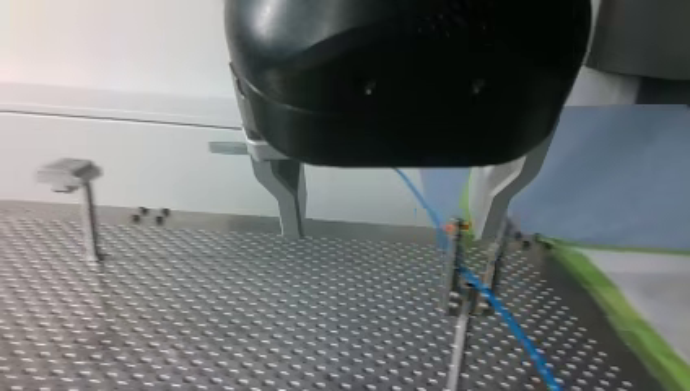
Query: How much distance lies between the surface at [386, 206] and the T-headed post at [85, 202], point to point, in centimetres? Number only.
Result: 76.8
Query: Along the viewing direction, how far away is the T-headed post at [85, 202], in centimetres? Number only.
Result: 51.9
Query: Okay, the surface at [246, 175] versus the thin post at [458, 342]: which one's closer to the camera?
Result: thin post at [458, 342]
Query: checking depth order, the surface at [384, 362] or the surface at [217, 59] nearer the camera?
Result: surface at [384, 362]
Query: Find the distance between the surface at [624, 360] and the camera. In centimetres, please. Number only.
Result: 45.2
